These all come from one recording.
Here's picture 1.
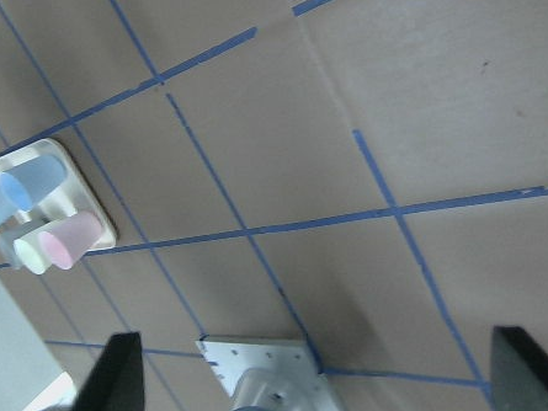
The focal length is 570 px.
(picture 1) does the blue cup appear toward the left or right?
left

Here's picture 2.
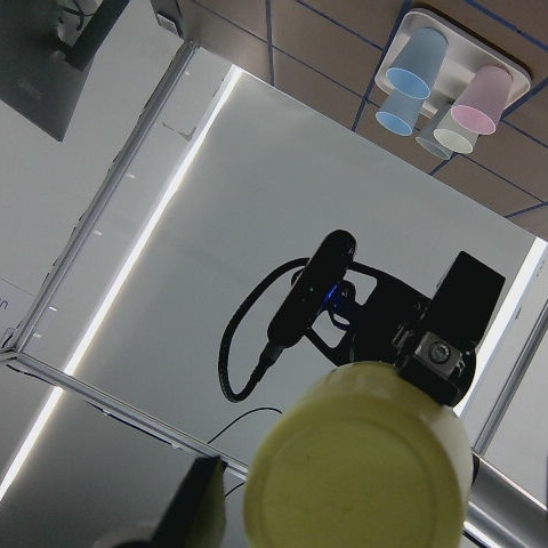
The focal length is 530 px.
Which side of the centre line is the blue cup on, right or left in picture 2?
right

